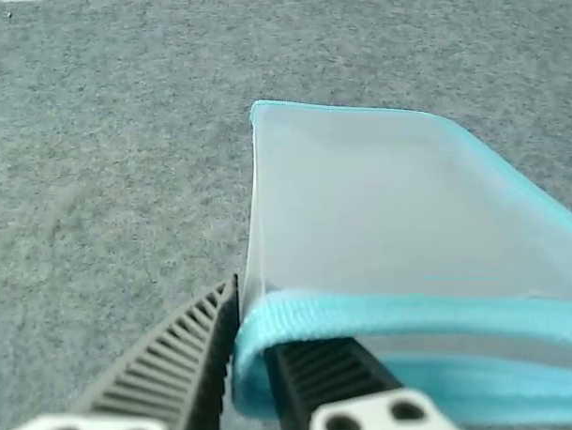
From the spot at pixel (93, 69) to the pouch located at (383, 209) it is 25.0 centimeters.
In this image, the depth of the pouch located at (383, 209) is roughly 22.8 centimeters.
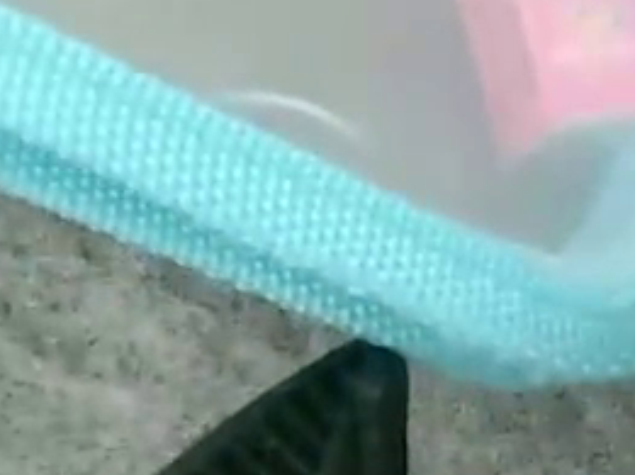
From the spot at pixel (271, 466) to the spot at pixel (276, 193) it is 2.5 centimeters.
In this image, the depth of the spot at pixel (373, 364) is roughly 11.5 centimeters.
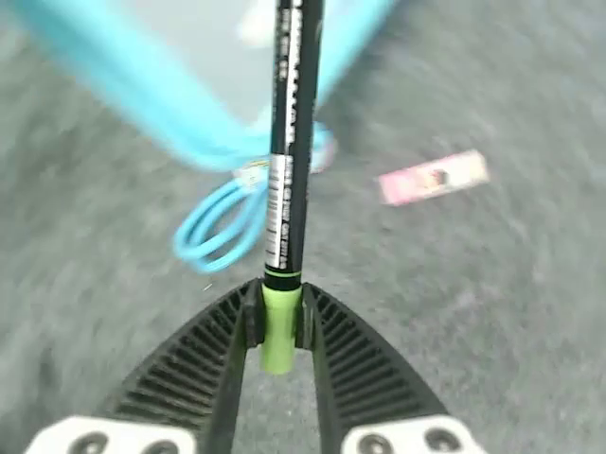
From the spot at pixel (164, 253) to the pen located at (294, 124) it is 15.0 centimeters.
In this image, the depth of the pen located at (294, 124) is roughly 10.4 centimeters.
